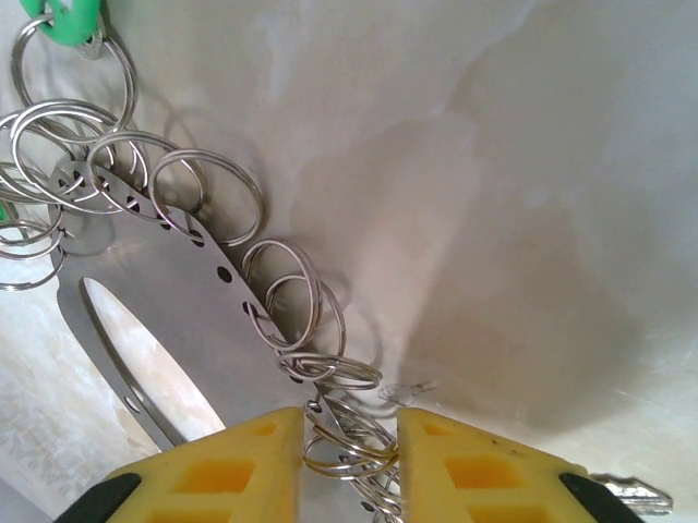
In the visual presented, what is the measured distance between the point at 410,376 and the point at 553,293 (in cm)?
3.8

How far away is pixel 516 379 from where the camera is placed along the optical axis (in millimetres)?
81

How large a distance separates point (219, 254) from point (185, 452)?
0.135ft

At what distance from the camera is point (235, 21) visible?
6.7cm

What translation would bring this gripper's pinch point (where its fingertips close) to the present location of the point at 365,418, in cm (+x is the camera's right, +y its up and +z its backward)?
(0.4, -0.3, -1.5)

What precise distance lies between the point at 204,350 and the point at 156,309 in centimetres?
1.8

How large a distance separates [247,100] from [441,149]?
35mm

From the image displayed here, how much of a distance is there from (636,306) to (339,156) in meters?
0.051

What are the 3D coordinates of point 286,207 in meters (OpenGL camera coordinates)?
(-0.012, 0.011, -0.083)

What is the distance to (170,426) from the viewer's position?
0.177 meters

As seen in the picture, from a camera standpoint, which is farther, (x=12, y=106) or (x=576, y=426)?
(x=12, y=106)

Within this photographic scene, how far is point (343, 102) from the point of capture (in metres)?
0.066

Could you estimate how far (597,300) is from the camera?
65mm

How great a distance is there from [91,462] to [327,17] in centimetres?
32.2

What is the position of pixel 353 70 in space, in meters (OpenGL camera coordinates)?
(0.001, 0.029, -0.063)

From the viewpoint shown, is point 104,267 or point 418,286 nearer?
point 418,286

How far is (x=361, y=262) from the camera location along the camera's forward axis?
82 mm

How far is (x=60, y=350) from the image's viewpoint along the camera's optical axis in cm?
18.6

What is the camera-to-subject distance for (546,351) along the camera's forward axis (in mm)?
75

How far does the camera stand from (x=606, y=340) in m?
0.068

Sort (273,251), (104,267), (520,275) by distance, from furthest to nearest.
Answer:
(104,267), (273,251), (520,275)

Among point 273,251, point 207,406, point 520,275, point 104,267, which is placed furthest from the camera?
point 207,406

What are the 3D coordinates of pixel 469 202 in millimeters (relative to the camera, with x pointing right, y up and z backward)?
(19, 10, -66)

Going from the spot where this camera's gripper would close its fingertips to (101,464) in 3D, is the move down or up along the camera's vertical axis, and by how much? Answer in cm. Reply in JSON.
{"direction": "down", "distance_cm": 9.1}

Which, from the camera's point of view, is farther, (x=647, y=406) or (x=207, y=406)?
(x=207, y=406)

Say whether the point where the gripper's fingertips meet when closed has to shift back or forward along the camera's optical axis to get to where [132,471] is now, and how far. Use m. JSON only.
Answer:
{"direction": "back", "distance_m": 0.028}

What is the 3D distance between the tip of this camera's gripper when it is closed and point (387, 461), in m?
0.024
